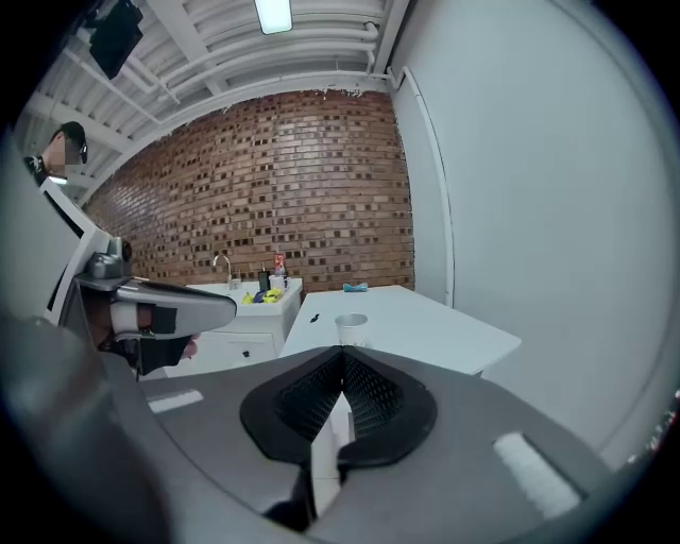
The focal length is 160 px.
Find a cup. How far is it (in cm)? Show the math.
Pixel: (351, 337)
Edges: (338, 329), (367, 329)
Span in pixels = 367 - 338 = 29 px
True span ≈ 5.9 cm
Depth = focal length * true span / span in pixels = 160 * 5.9 / 29 = 32.6 cm
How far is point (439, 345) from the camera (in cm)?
33.3
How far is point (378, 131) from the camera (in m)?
1.031
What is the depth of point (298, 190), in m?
1.045
